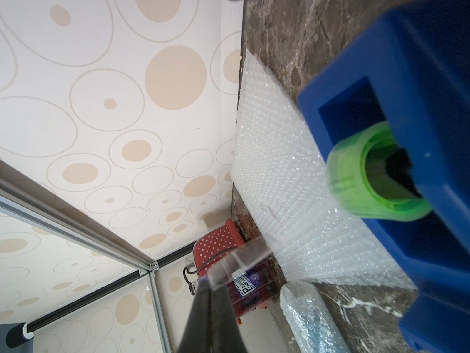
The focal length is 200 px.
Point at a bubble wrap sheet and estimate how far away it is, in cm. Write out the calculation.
Position in the image: (317, 335)
Opposite edges: (292, 331), (328, 312)
Span in the image = √((328 - 292)² + (331 - 312)²) = 41 px
True span ≈ 6.3 cm
Depth = focal length · true span / span in the image = 200 · 6.3 / 41 = 30.7 cm
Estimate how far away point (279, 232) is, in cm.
35.9
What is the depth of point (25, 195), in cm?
34.5
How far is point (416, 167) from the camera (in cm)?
6.8
